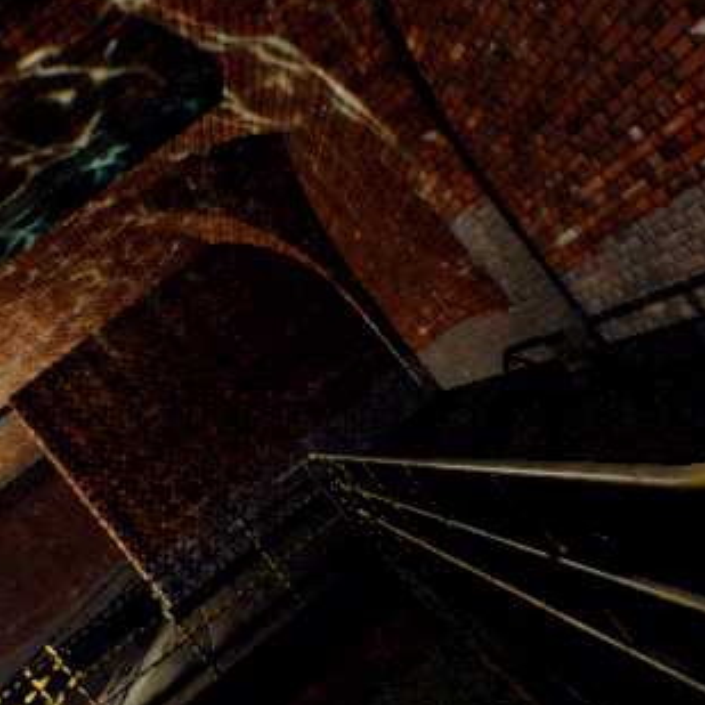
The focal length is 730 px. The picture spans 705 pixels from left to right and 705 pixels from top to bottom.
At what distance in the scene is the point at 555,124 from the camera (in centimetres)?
492

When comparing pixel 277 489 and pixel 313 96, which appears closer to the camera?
pixel 313 96

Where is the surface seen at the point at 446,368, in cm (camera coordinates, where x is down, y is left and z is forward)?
(26, -121, 995)

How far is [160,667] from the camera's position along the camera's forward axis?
9145 mm

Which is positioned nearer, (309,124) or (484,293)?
(309,124)

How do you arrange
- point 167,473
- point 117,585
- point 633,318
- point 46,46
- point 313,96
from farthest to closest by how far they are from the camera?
point 117,585 > point 167,473 > point 313,96 > point 633,318 > point 46,46

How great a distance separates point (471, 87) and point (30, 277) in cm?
512

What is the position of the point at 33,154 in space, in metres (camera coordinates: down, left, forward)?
(-1.44, 2.37, 5.36)

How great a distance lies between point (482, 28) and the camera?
16.1 feet

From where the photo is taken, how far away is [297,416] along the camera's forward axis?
1055cm

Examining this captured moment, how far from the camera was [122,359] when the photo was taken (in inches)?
404

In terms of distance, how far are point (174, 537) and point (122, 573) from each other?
34.4ft

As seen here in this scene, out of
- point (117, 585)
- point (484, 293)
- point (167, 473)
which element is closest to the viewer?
point (484, 293)

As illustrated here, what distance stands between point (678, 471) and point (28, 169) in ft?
17.5

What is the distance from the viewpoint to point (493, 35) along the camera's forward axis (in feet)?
16.0

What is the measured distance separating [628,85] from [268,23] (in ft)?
8.39

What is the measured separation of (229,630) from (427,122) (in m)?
6.37

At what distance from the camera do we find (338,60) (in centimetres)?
578

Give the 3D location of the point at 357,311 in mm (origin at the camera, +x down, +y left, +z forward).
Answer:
(-552, -24, 10898)

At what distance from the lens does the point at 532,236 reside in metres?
5.99

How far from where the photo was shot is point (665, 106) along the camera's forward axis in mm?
4103

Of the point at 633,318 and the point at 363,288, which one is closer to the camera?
the point at 633,318

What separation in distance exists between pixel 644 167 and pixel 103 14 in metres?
3.53
